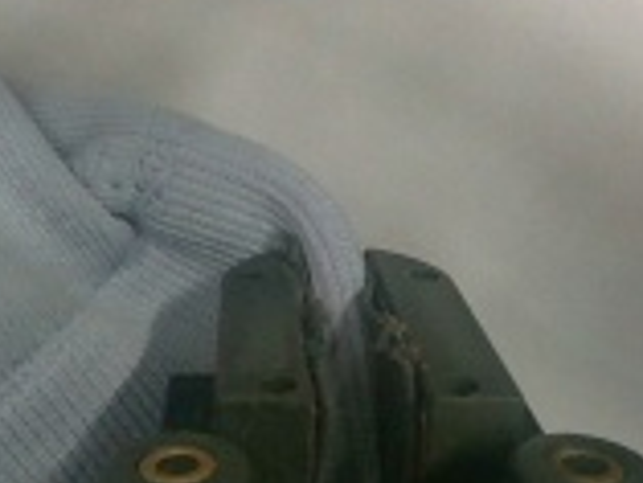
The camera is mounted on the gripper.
Which one is less deep in the scene, the surface at [554, 178] or the surface at [301, 186]?
=> The surface at [301, 186].
What's the camera's distance to the surface at [96, 186]?
=> About 12 centimeters.
How far back from the lens is the surface at [571, 309]?
=> About 16 centimeters.
What's the range from the camera to the surface at [616, 161]?
=> About 17 centimeters.
Does the camera see the surface at [391, 133] from a shorter distance than the surface at [116, 272]?
=> No.
